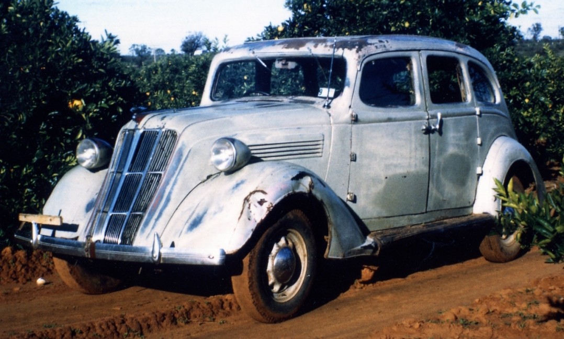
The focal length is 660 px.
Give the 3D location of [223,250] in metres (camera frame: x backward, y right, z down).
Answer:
(-3.94, -0.35, 0.48)

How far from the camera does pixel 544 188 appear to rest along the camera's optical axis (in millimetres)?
6137

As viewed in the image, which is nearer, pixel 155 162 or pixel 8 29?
pixel 155 162

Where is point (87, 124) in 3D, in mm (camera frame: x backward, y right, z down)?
(-6539, -1920, -445)

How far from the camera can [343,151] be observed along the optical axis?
5.08 metres

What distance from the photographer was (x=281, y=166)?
446 cm

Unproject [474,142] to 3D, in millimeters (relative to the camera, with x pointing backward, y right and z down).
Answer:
(-6078, 1771, -245)

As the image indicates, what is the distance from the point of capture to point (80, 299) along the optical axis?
5160 mm

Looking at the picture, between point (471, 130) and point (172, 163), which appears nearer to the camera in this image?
point (172, 163)

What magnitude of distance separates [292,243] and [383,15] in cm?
437

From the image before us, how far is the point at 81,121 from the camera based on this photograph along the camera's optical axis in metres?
6.61

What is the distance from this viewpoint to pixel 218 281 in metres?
5.65

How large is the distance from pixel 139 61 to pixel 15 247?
116 ft

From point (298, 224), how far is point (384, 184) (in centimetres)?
109

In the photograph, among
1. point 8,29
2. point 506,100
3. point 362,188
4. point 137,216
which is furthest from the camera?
point 506,100

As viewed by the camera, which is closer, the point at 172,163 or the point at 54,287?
the point at 172,163

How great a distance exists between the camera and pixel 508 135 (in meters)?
6.59

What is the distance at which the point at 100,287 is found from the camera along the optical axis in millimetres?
5270

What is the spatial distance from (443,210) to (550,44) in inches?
1176

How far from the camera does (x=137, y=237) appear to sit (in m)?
4.30

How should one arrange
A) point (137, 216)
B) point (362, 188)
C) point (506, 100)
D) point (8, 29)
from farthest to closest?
point (506, 100)
point (8, 29)
point (362, 188)
point (137, 216)

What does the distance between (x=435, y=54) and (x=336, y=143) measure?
1530mm

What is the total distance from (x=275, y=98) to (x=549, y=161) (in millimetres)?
6508
